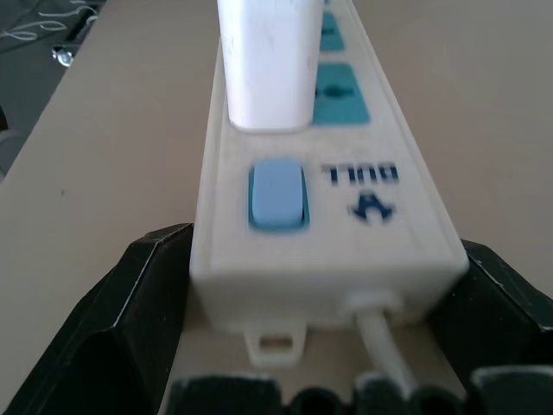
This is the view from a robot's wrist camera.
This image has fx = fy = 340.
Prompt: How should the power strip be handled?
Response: Grip its sides, avoiding the switch and cord

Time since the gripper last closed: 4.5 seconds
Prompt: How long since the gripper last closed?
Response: 4.5 seconds

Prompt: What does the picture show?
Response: A white power strip with a blue switch and a white plug in it sits on a beige surface between black gripper fingers.

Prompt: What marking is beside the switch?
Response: dark blue lettering and a small symbol

Prompt: What's the camera depth reading for the blue switch at (278, 194) (cm)? Round it.
Response: 8

